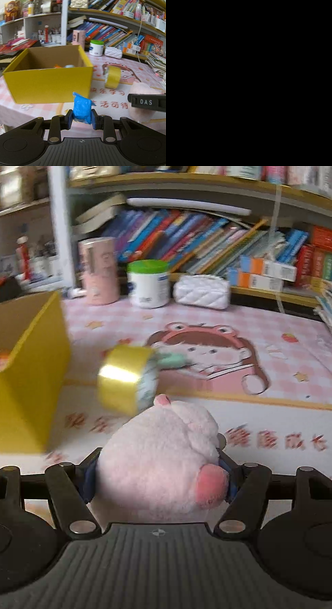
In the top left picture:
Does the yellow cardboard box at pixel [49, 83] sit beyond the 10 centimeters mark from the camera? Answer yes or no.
Yes.
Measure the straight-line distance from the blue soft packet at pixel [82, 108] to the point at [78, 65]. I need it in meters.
~0.328 meters.
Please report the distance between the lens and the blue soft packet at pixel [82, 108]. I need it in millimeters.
~136 millimeters.
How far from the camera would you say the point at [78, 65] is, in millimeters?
~441 millimeters.
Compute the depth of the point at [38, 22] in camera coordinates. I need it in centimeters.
~83.7 centimeters.
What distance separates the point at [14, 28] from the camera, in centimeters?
~84.7 centimeters.
